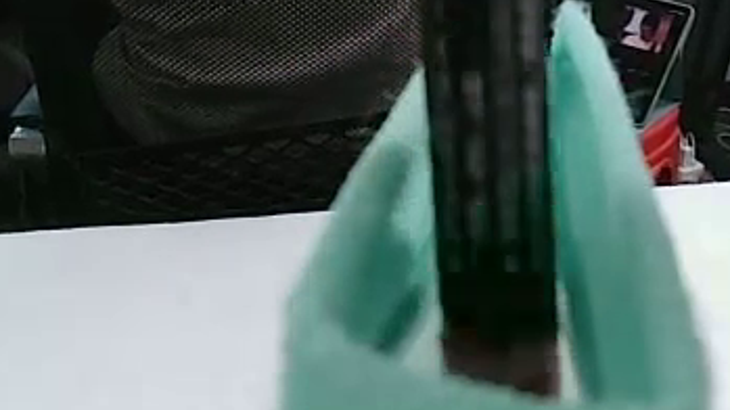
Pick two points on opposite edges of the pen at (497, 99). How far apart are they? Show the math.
True size ≈ 1.0 cm
Opposite edges: (428, 102), (545, 98)
Apparent size = √((545 − 428)² + (102 − 98)²) = 117 px
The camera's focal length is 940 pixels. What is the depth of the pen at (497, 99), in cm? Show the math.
Distance = focal length × true size / apparent size = 940 × 1.0 / 117 = 8.0 cm
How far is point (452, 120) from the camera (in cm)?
8.1
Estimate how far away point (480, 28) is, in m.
0.078
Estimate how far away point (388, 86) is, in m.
0.971
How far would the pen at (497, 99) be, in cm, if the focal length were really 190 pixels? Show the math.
Distance = focal length × true size / apparent size = 190 × 1.0 / 117 = 1.6 cm
